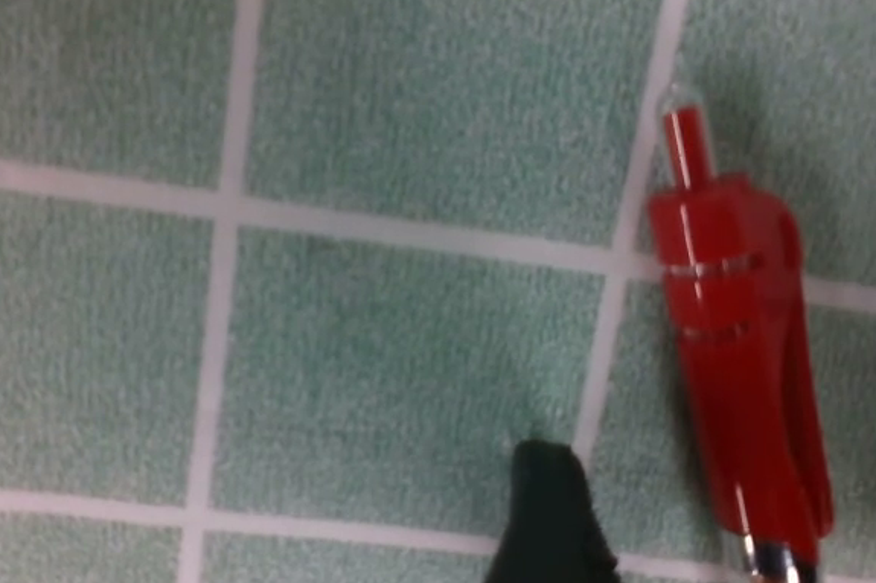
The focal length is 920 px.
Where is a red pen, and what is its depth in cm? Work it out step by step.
Location: (727, 241)
Opposite edges: (688, 392), (809, 368)
Apparent size = sqrt((809 - 688)**2 + (392 - 368)**2) = 123 px
Real size ~ 1.4 cm
Depth = focal length * real size / apparent size = 920 * 1.4 / 123 = 10.5 cm
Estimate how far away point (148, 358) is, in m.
0.11
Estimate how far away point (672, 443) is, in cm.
12.1
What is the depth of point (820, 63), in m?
0.11
